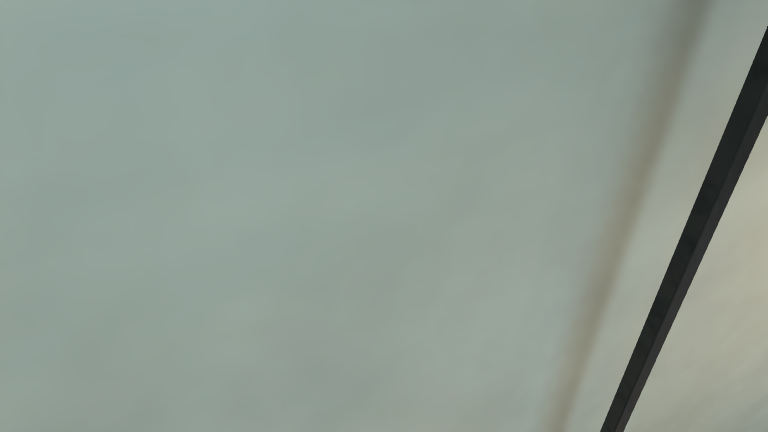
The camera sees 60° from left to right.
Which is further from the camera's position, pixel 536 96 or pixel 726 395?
pixel 726 395

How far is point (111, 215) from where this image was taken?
431 millimetres

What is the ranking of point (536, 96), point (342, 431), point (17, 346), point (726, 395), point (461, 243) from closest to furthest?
1. point (17, 346)
2. point (536, 96)
3. point (461, 243)
4. point (342, 431)
5. point (726, 395)

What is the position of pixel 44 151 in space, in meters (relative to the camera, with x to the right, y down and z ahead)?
(-0.196, -0.037, 0.385)

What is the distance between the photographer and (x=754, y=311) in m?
1.027

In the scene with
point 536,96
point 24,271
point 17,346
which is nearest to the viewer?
point 24,271

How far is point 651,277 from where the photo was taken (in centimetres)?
81.0

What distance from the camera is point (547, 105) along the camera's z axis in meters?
0.545

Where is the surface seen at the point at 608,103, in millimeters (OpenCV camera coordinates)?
(194, -97, 577)

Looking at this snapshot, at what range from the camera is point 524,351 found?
78.4 centimetres

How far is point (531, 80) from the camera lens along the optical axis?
1.707 ft

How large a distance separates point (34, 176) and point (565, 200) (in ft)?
1.479

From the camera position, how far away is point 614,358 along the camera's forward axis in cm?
90.7

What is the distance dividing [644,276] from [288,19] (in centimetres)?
57.7

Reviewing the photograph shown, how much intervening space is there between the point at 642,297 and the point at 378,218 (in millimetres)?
450

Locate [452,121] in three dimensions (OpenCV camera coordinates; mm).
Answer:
(52, -72, 510)

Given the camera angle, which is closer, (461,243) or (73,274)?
(73,274)

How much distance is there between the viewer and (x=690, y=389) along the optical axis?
1117mm

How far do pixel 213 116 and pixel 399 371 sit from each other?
0.374m

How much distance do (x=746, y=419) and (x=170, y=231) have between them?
134.9 cm

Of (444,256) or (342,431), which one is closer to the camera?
(444,256)

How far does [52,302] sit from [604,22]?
0.452 m

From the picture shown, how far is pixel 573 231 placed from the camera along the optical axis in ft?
2.214
